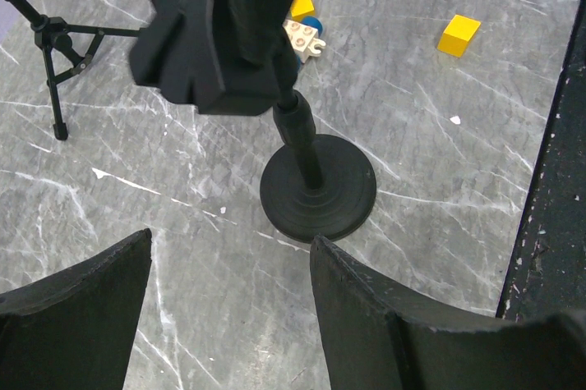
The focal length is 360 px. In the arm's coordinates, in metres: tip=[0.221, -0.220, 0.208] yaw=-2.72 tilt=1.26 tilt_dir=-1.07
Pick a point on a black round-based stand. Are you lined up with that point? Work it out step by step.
Black round-based stand: pixel (329, 209)
Where the gripper would land, going straight down: (288, 291)
Error right in the picture ≈ 0.042 m
Error up in the picture ≈ 0.072 m
Picture right, in the arm's axes = (cos(yaw), sin(yaw)) = (cos(-2.72), sin(-2.72)) = (-0.912, -0.409)
Picture up, in the arm's axes = (-sin(yaw), cos(yaw)) = (0.409, -0.912)
Move = error right · picture right + error up · picture up = 0.042 · (-0.912, -0.409) + 0.072 · (0.409, -0.912) = (-0.009, -0.083) m
Target = tip + move = (0.221, -0.220) + (-0.009, -0.083) = (0.212, -0.303) m
Length of the move = √((-0.009)² + (-0.083)²) = 0.083 m
Lined up (within 0.02 m)? 0.083 ≥ 0.02, so no
